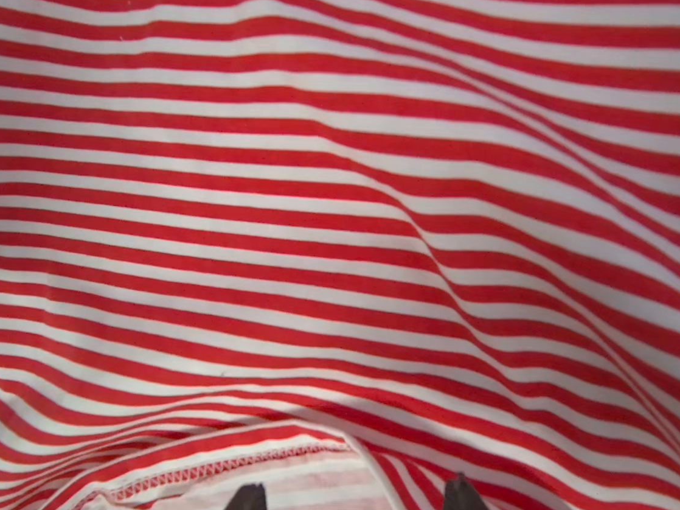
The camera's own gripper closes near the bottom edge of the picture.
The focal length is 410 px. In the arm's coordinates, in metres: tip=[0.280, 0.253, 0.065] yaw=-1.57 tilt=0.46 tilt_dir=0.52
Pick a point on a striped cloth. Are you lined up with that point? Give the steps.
Striped cloth: at (492, 198)
Spot straight below the gripper: (386, 417)
Offset right in the image ≈ 0.033 m
Offset up in the image ≈ 0.071 m
Image right, in the arm's axes = (cos(yaw), sin(yaw)) = (cos(-1.57), sin(-1.57)) = (0.001, -1.000)
Image up, in the arm's axes = (-sin(yaw), cos(yaw)) = (1.000, 0.001)
Move = offset right × image right + offset up × image up = 0.033 × (0.001, -1.000) + 0.071 × (1.000, 0.001) = (0.071, -0.033) m
New position = tip + move = (0.280, 0.253) + (0.071, -0.033) = (0.351, 0.220) m
Distance to move = √(0.071² + (-0.033)²) = 0.078 m
Lined up (within 0.02 m)? 0.078 ≥ 0.02, so no
